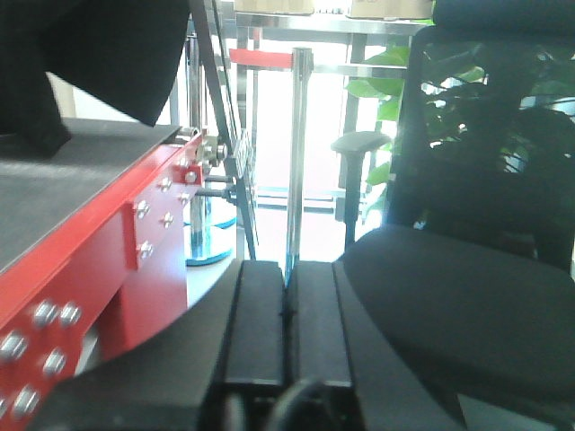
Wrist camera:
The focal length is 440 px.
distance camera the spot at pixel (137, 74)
24.0 inches
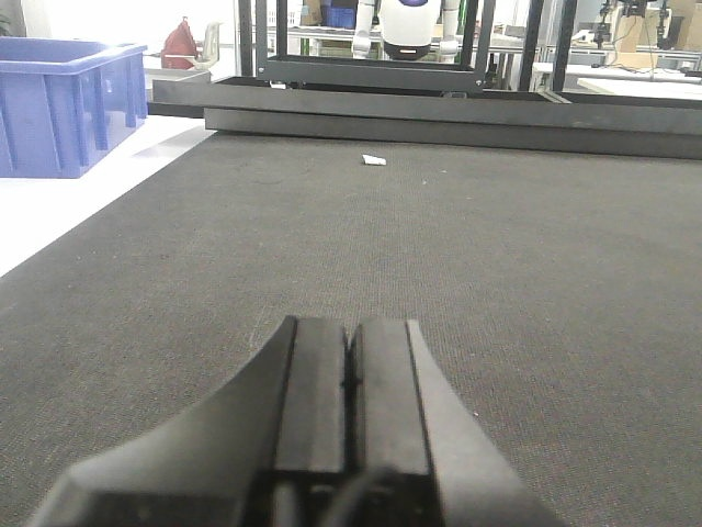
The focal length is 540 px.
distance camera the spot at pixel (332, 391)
3.5 inches
